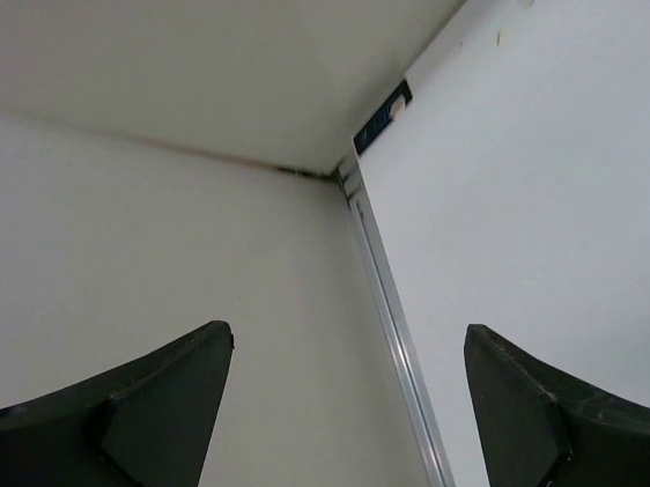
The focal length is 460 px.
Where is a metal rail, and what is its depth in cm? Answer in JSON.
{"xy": [400, 347], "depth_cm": 54.3}
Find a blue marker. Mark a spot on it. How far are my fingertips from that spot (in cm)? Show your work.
Where the fingertips would meet: at (345, 333), depth ~ 14.9 cm
Blue marker: at (381, 118), depth ~ 54.4 cm
Forward = object depth - fingertip depth = 54.4 - 14.9 = 39.5 cm
Right of the fingertips ~ 2.9 cm
Down from the fingertips ~ -21.3 cm
Straight-line distance = sqrt(forward**2 + right**2 + down**2) = sqrt(39.5**2 + 2.9**2 + (-21.3)**2) = 45.0 cm
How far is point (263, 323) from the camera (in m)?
0.51
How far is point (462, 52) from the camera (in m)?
0.45
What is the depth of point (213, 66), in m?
0.46
